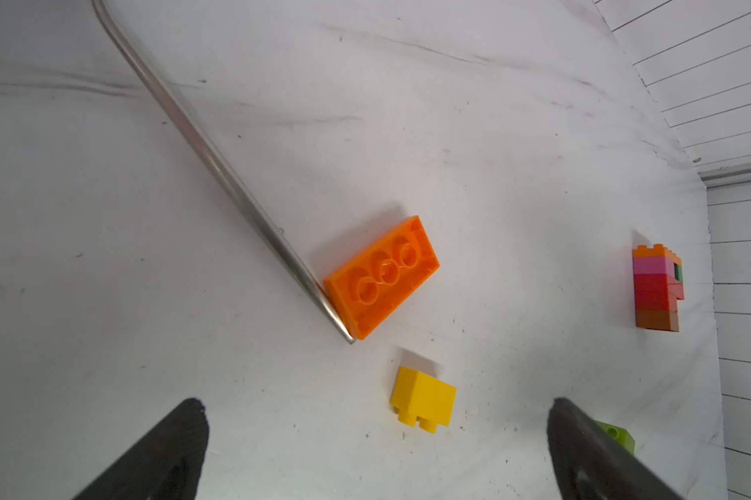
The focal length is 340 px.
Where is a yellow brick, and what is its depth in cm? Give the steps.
Position in the image: (423, 397)
Edge pixels: (393, 392), (452, 410)
Apparent size = sqrt((452 - 393)^2 + (410 - 392)^2) = 62 px
Real size ≈ 3.4 cm
Depth = focal length * real size / apparent size = 340 * 3.4 / 62 = 18.6 cm
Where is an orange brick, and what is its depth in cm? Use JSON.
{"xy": [381, 276], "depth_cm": 16.9}
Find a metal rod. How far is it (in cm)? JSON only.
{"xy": [189, 130], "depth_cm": 13.3}
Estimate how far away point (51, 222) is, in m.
0.11
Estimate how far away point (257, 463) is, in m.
0.14
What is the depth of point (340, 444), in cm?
15.9
